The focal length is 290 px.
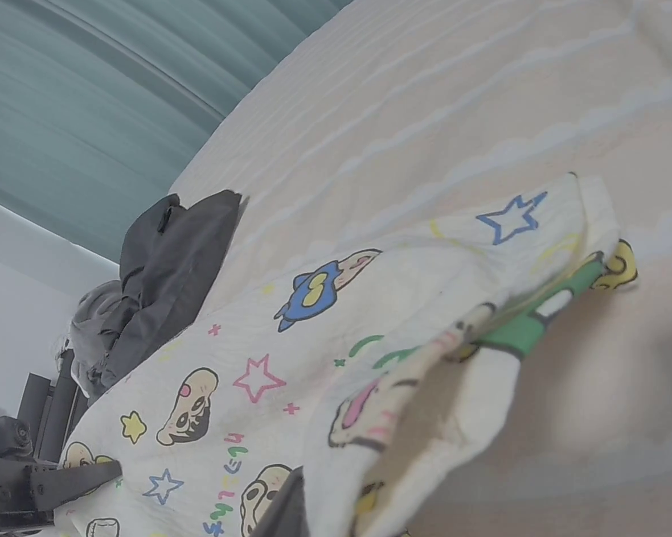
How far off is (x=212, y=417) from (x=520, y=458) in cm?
15.3

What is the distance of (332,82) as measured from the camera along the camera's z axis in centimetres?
42.5

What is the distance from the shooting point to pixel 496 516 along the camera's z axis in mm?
70

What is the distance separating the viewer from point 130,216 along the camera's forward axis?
182.5cm

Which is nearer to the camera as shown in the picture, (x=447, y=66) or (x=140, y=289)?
(x=447, y=66)

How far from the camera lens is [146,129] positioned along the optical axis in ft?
4.55

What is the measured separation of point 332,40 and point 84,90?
4.693 feet

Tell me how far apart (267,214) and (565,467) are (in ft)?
1.06

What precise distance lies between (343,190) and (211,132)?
1.57 m

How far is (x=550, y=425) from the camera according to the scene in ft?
0.24

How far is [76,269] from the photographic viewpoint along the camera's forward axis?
187.0cm

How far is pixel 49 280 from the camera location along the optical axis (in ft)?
5.50

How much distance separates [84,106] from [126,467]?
6.228 ft

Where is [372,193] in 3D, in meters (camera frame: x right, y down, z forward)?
(0.026, -0.054, 0.213)

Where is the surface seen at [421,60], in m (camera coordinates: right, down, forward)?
(0.089, -0.217, 0.274)

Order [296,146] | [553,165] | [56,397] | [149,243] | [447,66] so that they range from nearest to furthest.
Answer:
1. [553,165]
2. [447,66]
3. [296,146]
4. [149,243]
5. [56,397]

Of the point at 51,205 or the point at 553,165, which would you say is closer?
the point at 553,165

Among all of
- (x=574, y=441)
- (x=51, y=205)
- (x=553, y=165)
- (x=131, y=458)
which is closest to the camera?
(x=574, y=441)

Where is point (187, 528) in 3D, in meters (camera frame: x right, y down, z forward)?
(-0.082, 0.142, 0.113)

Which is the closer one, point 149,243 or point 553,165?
point 553,165

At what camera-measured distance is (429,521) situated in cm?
8.1

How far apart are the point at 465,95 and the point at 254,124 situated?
581 millimetres

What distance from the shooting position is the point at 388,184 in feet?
0.68
